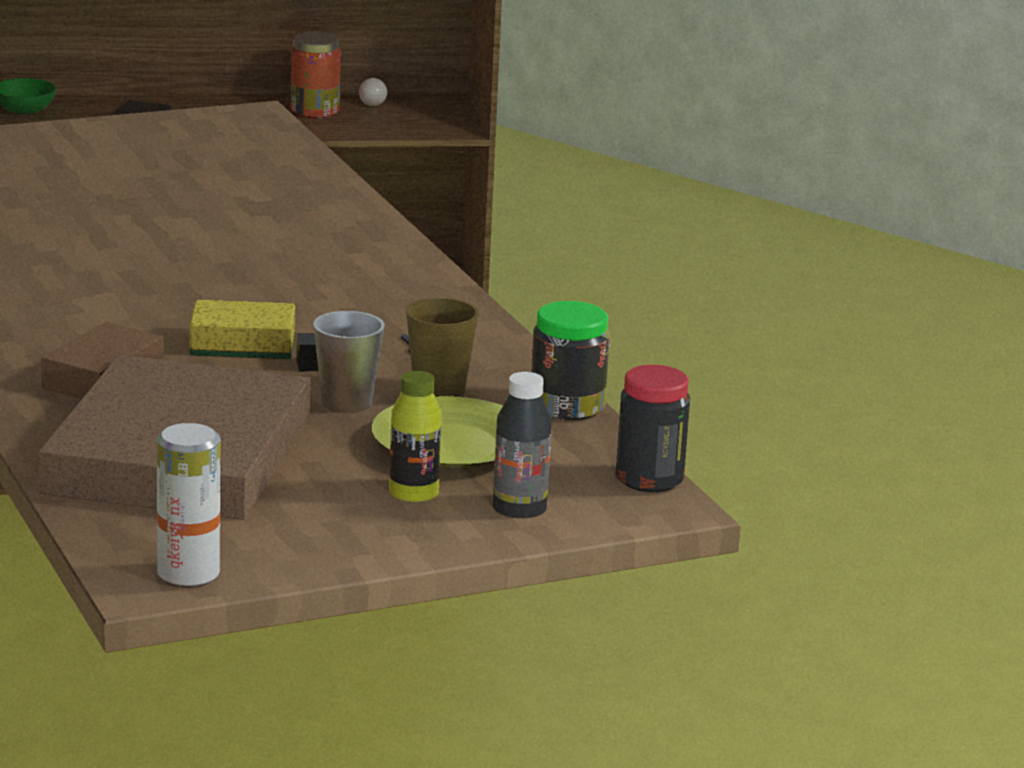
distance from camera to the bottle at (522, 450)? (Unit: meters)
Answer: 2.65
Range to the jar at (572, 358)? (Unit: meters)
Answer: 2.85
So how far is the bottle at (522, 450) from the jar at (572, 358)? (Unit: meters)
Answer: 0.22
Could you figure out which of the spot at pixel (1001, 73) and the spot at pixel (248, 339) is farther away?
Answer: spot at pixel (1001, 73)
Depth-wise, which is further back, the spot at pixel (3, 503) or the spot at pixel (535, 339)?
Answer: spot at pixel (3, 503)
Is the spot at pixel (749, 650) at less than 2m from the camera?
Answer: No.
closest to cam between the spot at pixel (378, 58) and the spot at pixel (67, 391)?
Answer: spot at pixel (67, 391)
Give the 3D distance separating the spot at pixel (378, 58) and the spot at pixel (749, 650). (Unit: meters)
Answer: 1.11
